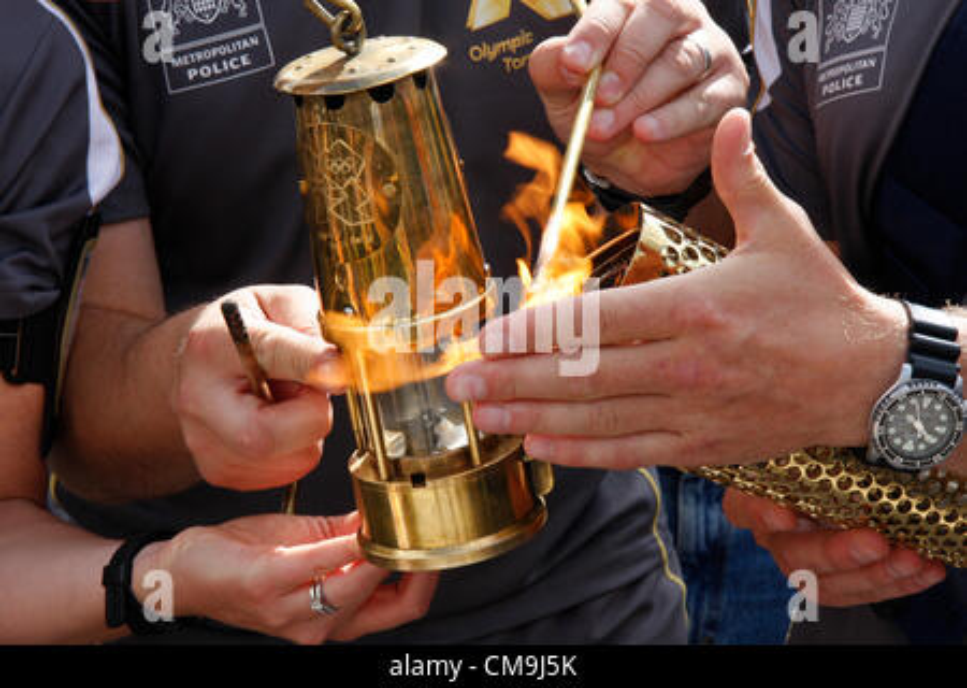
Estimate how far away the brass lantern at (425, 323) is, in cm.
133.9
